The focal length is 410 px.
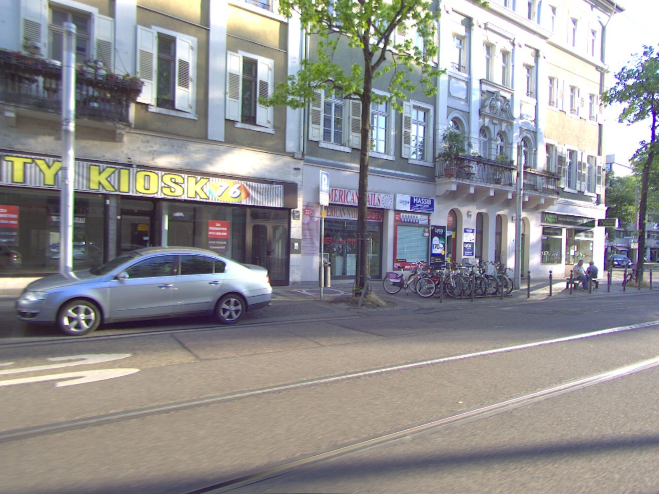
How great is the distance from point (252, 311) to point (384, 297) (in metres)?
4.65

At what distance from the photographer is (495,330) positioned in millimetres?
7717

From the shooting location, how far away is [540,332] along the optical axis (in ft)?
25.5

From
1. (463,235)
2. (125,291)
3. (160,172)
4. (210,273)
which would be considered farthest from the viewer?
(463,235)

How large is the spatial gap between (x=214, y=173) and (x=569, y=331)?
10.3 metres

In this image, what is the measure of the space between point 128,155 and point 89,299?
5.88 metres

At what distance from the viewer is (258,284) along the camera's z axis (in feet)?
28.2

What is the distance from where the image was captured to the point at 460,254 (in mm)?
20002

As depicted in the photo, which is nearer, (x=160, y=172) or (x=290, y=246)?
(x=160, y=172)

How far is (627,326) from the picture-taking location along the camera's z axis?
8620 mm

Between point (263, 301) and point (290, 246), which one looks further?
point (290, 246)

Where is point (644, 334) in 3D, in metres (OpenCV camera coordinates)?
(5.83, 1.56, 7.86)

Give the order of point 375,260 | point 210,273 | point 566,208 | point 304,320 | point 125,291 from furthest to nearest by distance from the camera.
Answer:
point 566,208, point 375,260, point 304,320, point 210,273, point 125,291

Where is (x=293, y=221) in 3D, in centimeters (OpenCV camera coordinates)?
(-130, -87, 1461)

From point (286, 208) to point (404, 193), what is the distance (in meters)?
5.86

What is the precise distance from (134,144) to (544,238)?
78.2ft

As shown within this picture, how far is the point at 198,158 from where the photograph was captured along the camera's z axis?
12608 mm

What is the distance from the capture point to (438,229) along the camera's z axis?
1926 cm

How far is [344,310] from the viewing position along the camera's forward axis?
996 centimetres

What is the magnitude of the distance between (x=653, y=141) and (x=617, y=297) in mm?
11550

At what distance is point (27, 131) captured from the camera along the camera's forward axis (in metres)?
10.1

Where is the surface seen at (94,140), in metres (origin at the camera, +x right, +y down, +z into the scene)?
(-6.55, -2.83, 10.94)
